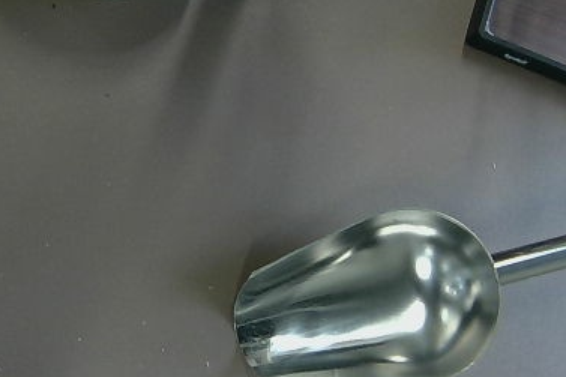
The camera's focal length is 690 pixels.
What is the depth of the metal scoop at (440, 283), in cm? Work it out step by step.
Physical size ≈ 9.2 cm
Edge pixels: (436, 212), (447, 376)
Apparent size = sqrt((447 - 436)^2 + (376 - 212)^2) = 164 px
Distance = focal length * physical size / apparent size = 690 * 9.2 / 164 = 38.7 cm
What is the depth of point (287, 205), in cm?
43.0
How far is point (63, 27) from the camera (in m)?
0.430
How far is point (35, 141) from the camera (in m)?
0.414
